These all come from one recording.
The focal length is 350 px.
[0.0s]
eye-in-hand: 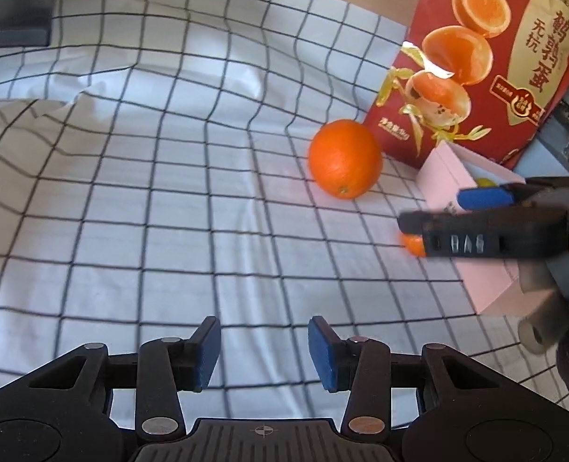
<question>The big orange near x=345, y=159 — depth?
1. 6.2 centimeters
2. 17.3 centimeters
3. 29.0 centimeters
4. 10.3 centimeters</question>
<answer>3</answer>
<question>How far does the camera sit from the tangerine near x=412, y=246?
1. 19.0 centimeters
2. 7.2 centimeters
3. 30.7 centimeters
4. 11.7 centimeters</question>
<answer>3</answer>
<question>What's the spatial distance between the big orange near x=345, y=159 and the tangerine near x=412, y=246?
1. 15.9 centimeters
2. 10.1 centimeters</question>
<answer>2</answer>
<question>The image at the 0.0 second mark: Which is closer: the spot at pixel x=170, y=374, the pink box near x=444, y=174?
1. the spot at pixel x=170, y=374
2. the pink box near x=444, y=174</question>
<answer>1</answer>
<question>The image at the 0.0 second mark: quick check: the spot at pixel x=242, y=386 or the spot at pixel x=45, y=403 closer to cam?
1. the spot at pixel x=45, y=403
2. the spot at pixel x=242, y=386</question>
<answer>1</answer>
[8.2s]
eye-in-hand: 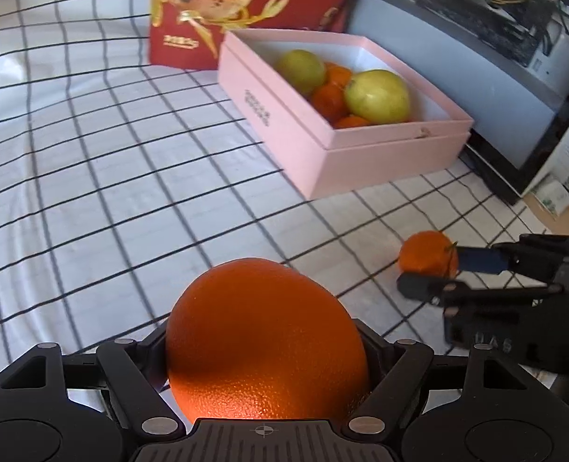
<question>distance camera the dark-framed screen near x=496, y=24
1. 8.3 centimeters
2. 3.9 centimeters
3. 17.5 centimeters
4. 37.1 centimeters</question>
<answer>4</answer>
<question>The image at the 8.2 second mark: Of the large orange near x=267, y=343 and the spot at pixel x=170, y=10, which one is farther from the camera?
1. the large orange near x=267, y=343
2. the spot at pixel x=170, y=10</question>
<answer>2</answer>
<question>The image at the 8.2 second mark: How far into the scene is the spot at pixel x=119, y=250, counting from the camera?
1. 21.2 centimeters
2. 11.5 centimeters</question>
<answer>1</answer>
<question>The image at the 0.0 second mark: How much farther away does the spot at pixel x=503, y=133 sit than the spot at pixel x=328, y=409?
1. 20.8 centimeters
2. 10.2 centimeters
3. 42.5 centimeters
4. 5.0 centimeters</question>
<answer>1</answer>
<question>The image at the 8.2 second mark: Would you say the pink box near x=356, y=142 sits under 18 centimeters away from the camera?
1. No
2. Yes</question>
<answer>1</answer>
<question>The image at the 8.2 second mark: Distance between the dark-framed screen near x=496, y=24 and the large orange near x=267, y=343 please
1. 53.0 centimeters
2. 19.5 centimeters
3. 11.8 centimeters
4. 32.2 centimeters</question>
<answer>1</answer>
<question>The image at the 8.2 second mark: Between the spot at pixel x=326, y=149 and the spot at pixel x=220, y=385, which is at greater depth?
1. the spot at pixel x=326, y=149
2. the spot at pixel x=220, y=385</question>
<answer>1</answer>
